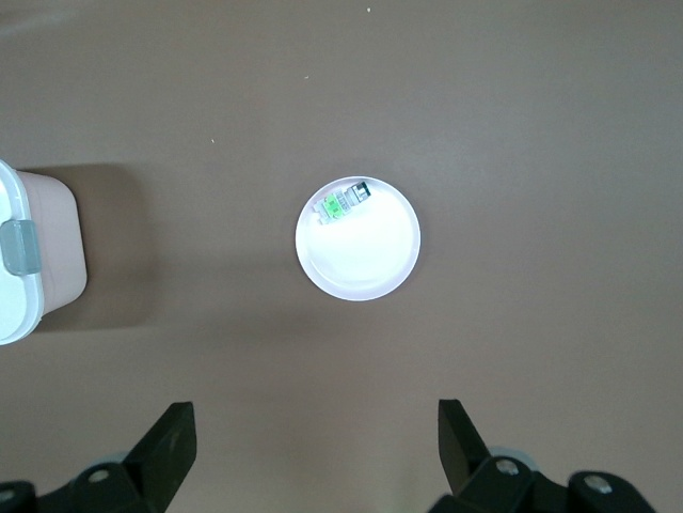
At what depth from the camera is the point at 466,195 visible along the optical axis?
61.6cm

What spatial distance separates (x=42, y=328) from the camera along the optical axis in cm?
66.3

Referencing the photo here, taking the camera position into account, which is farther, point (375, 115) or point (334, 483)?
point (334, 483)

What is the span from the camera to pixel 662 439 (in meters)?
0.658

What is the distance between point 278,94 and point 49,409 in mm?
635

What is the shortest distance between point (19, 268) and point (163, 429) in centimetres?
48.8

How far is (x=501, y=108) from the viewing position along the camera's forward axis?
1.962ft

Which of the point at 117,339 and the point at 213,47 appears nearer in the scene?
the point at 213,47

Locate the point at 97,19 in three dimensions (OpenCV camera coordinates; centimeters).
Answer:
(-35.9, -34.8, 59.7)

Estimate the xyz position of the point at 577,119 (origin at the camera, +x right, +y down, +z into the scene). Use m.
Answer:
(0.341, -0.203, 0.597)

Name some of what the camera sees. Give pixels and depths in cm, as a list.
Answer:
- box (43, 258): 53.0 cm
- pink plate (363, 262): 63.1 cm

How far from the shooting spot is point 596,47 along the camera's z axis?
583 millimetres

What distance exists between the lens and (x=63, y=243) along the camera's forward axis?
1.904ft

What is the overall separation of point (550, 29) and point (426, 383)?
0.554m

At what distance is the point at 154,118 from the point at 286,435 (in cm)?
53.9

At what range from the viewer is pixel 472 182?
2.012 feet

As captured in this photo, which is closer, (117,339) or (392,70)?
(392,70)

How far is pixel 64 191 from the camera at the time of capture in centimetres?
60.6
